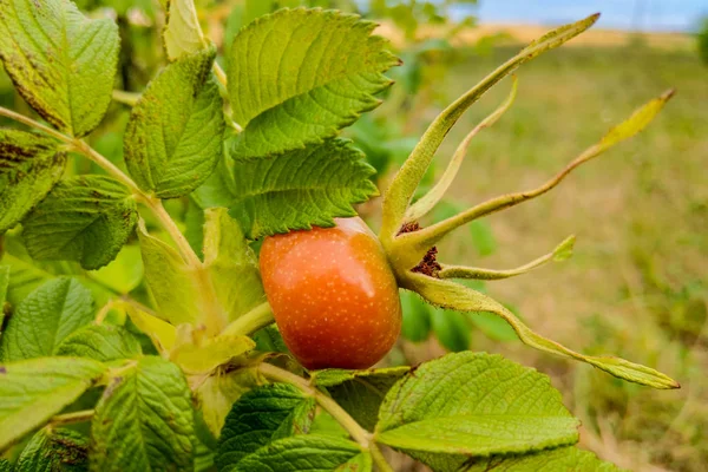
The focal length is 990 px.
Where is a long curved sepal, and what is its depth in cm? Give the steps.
Position in the image: (525, 334)
Opposite edges: (407, 277), (679, 386)
Span in pixels = √((679 − 407)² + (386 − 277)²) = 293 px
True span ≈ 4.9 cm
Distance from the camera = focal length × true span ÷ span in pixels = 990 × 4.9 ÷ 293 = 16.6 cm
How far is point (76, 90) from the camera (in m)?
0.166
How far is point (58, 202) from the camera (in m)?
0.170
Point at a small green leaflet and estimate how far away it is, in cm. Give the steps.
Position in the image: (474, 408)
Opposite edges: (382, 408), (578, 423)
Span in pixels = √((578 − 382)² + (423 − 408)²) = 197 px
True span ≈ 3.1 cm
Distance from the camera = focal length × true span ÷ span in pixels = 990 × 3.1 ÷ 197 = 15.6 cm
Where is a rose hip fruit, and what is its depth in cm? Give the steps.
Position in the image: (332, 295)
Opposite edges: (296, 230), (371, 365)
Span in pixels = √((371 − 296)² + (365 − 230)²) = 154 px
True span ≈ 2.5 cm
Distance from the camera = focal length × true span ÷ span in pixels = 990 × 2.5 ÷ 154 = 16.1 cm
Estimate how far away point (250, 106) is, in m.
0.170
